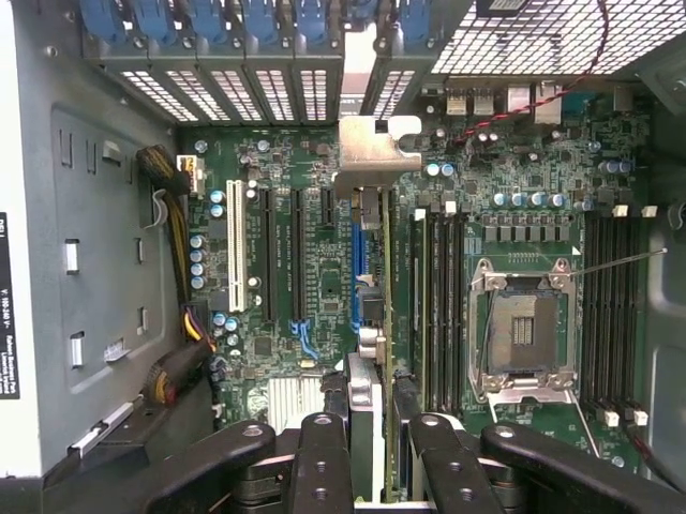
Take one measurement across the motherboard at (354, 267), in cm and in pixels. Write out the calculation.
Physical size ≈ 31.6 cm
Edge pixels: (191, 258), (643, 285)
Size in the image = sqrt((643 - 191)^2 + (285 - 258)^2) = 453 px
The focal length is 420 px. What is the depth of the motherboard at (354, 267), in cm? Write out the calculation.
Depth = focal length * physical size / size in the image = 420 * 31.6 / 453 = 29.3 cm
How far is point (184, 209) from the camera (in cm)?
27.7
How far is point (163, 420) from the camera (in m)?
0.204
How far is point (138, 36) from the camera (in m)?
0.171
